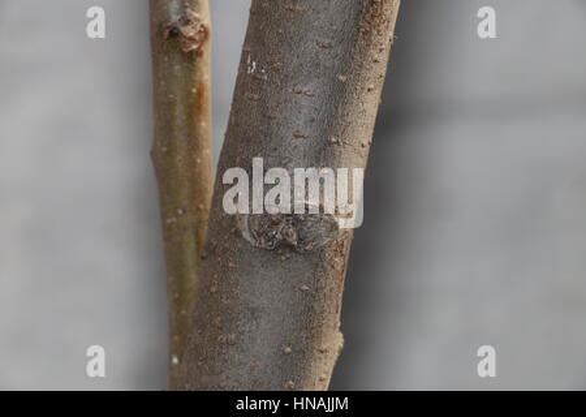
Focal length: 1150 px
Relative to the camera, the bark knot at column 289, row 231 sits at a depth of 184 millimetres.
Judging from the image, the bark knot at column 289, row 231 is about 16 millimetres long.
